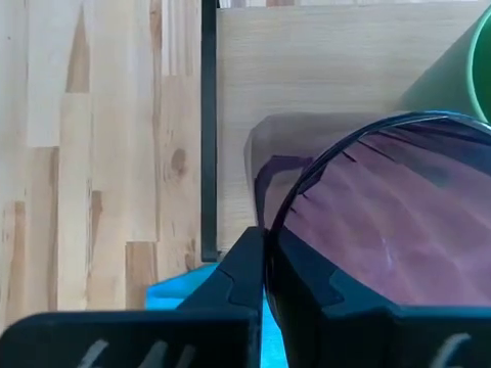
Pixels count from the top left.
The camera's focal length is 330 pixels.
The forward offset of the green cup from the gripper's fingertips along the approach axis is 12.4 cm.
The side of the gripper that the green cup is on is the right.
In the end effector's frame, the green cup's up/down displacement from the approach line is 4.4 cm up.
